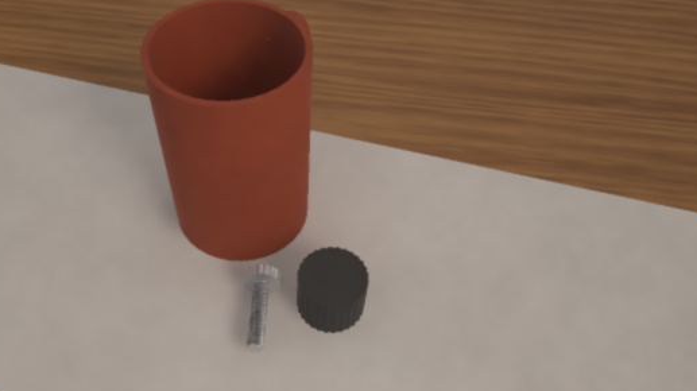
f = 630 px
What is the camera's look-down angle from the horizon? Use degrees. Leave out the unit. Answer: 50
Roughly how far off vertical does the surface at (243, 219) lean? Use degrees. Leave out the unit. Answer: 0
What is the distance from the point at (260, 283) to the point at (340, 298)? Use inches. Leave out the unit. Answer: 1.6
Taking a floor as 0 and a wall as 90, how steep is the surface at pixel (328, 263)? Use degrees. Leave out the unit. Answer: 0
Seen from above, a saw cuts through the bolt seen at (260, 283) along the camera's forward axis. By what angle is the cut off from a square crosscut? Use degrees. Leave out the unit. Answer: 90
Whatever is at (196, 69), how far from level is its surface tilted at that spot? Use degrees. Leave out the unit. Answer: 90
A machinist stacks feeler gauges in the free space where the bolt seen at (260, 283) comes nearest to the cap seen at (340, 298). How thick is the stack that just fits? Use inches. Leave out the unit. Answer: 0.3
